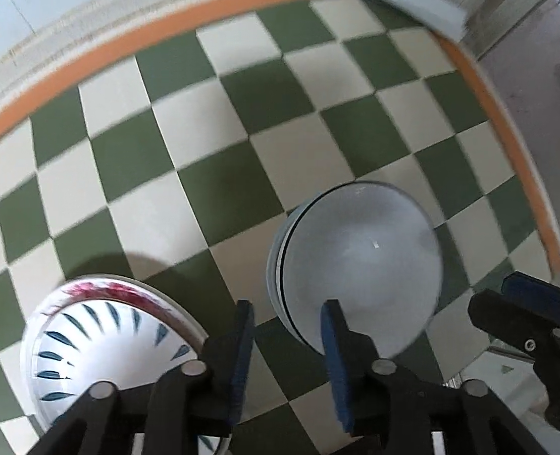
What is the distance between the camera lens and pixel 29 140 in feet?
0.876

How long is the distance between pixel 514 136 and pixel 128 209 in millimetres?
483

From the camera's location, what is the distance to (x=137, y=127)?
0.920ft

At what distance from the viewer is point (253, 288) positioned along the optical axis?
0.271 meters

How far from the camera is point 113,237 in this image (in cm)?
26.5

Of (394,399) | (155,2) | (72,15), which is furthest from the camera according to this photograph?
(155,2)

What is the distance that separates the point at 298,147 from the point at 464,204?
0.642ft

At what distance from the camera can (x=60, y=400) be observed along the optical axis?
20.3 cm

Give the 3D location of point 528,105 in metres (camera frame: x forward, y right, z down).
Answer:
(0.373, 0.424, -0.209)

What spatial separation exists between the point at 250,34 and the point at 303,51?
66 mm

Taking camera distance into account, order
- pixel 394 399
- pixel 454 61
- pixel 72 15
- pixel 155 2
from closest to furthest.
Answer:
pixel 394 399, pixel 72 15, pixel 155 2, pixel 454 61

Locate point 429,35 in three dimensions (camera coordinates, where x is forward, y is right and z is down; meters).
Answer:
(0.335, 0.207, -0.267)

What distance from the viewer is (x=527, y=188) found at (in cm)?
31.8

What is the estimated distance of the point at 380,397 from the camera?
70mm

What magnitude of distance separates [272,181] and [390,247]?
131 mm

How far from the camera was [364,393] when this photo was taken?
7.2 cm

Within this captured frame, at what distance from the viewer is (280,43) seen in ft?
1.011

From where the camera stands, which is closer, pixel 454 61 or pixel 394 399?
pixel 394 399

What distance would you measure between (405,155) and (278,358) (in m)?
0.238

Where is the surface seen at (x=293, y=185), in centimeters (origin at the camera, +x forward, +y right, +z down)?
(28.7, 1.3, -3.9)

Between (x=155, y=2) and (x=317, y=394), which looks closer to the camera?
(x=317, y=394)

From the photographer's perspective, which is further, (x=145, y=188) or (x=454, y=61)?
(x=454, y=61)

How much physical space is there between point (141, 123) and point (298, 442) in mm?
356
